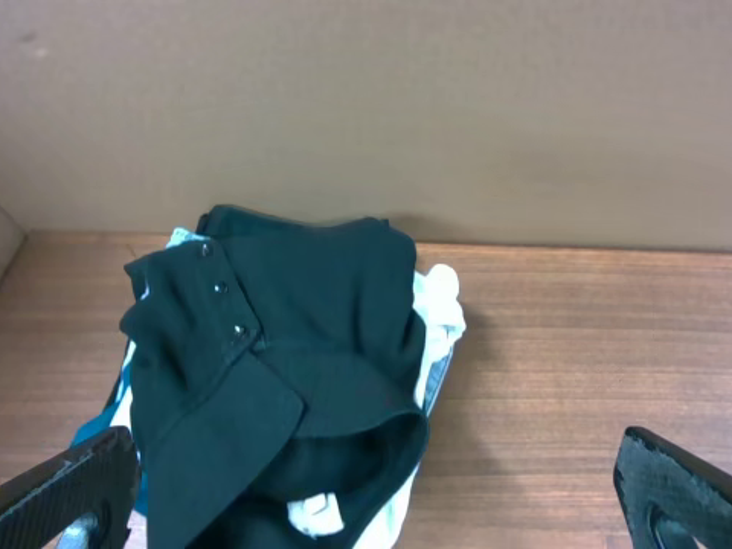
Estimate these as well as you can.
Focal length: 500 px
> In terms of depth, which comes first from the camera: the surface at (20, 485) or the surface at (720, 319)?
the surface at (20, 485)
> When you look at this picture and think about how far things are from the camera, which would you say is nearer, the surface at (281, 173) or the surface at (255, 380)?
the surface at (255, 380)
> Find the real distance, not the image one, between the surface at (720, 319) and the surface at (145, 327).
51.9cm
